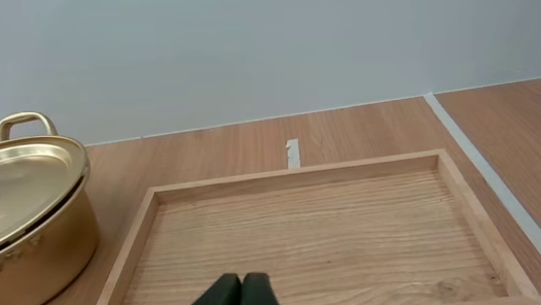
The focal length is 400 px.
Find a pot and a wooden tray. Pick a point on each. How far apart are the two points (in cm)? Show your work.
Pot: at (26, 222), depth ≈ 24.9 cm
Wooden tray: at (383, 255), depth ≈ 27.2 cm
Gap across the image ≈ 23.1 cm
Depth gap = 27.2 - 24.9 = 2.3 cm
Distance = √(gap across the image² + depth gap²) = √(23.1² + 2.3²) = 23.2 cm
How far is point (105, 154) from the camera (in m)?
0.474
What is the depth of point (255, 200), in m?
0.340
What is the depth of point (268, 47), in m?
0.431
